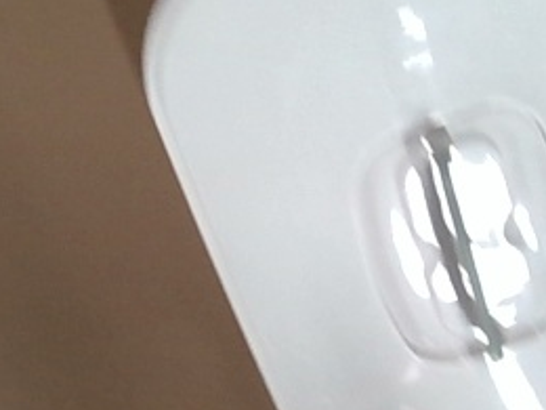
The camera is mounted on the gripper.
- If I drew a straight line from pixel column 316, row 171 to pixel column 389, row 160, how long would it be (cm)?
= 3.4
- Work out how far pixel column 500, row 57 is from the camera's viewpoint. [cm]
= 36.2
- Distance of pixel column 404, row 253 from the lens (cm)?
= 39.1
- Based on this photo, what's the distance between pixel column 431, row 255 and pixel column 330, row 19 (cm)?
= 11.9
